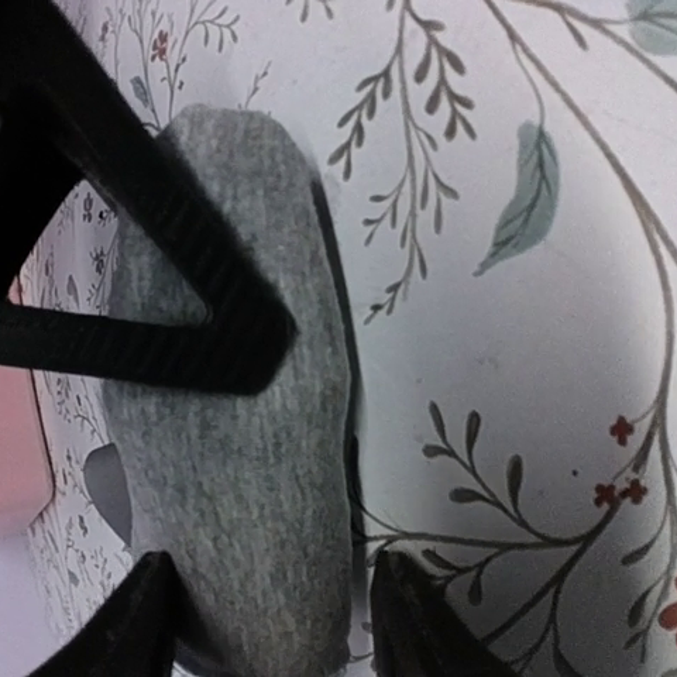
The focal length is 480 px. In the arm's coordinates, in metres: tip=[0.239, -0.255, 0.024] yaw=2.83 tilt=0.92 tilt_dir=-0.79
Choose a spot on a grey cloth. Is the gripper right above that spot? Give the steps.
Grey cloth: at (239, 485)
Spot straight below the gripper: (275, 574)
Offset right in the image ≈ 0.004 m
Offset up in the image ≈ 0.027 m
Image right, in the arm's axes = (cos(yaw), sin(yaw)) = (cos(2.83), sin(2.83)) = (-0.952, 0.307)
Image up, in the arm's axes = (-sin(yaw), cos(yaw)) = (-0.307, -0.952)
Move = offset right · image right + offset up · image up = 0.004 · (-0.952, 0.307) + 0.027 · (-0.307, -0.952) = (-0.012, -0.024) m
Goal = tip + move = (0.239, -0.255) + (-0.012, -0.024) = (0.227, -0.279) m
Length of the move = √((-0.012)² + (-0.024)²) = 0.027 m
Lined up (within 0.02 m)? 0.027 ≥ 0.02, so no
